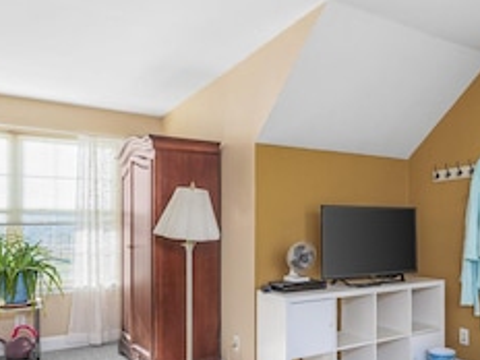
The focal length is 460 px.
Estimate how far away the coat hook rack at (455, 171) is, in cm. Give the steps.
Edges: (431, 175), (473, 170)
Actual span ≈ 35.5 cm
Apparent span = √((473 - 431)² + (175 - 170)²) = 42 px
Depth = focal length · actual span / apparent span = 460 · 35.5 / 42 = 388.8 cm
